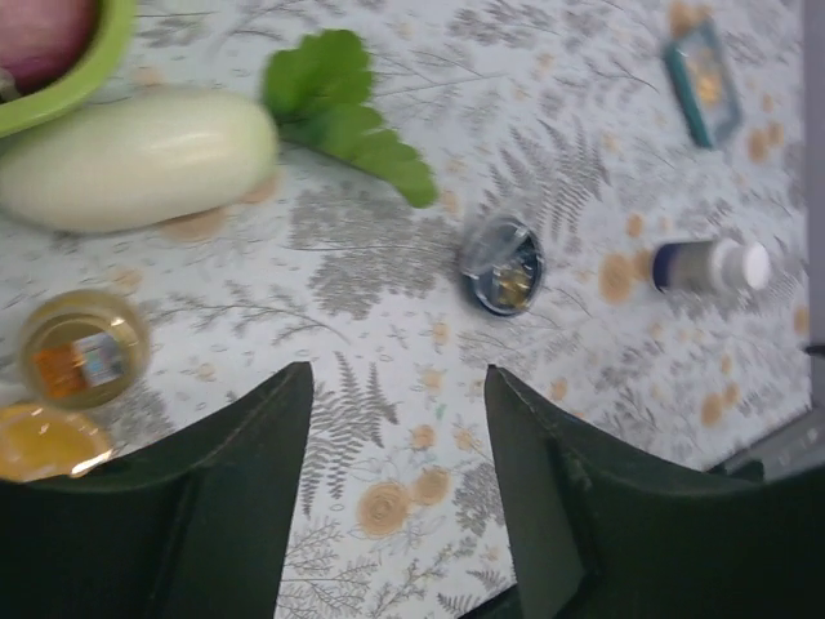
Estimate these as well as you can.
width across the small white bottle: 45 mm
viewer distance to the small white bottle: 424 mm
